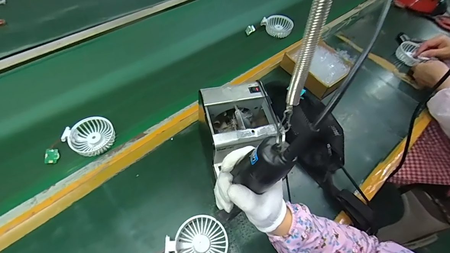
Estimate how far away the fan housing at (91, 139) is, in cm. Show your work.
Edge pixels: (61, 136), (115, 136)
Physical size ≈ 12.0 cm
Size in the image = 115 − 61 = 54 px
Focal length ≈ 230 px
Depth = focal length × physical size ÷ size in the image = 230 × 12.0 ÷ 54 = 51.1 cm
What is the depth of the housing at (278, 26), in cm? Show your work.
Edge pixels: (260, 25), (293, 25)
Physical size ≈ 10.7 cm
Size in the image = 293 − 260 = 33 px
Depth = focal length × physical size ÷ size in the image = 230 × 10.7 ÷ 33 = 74.6 cm
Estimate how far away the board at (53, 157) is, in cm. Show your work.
Edge pixels: (44, 156), (60, 156)
Physical size ≈ 3.3 cm
Size in the image = 60 − 44 = 16 px
Depth = focal length × physical size ÷ size in the image = 230 × 3.3 ÷ 16 = 47.4 cm
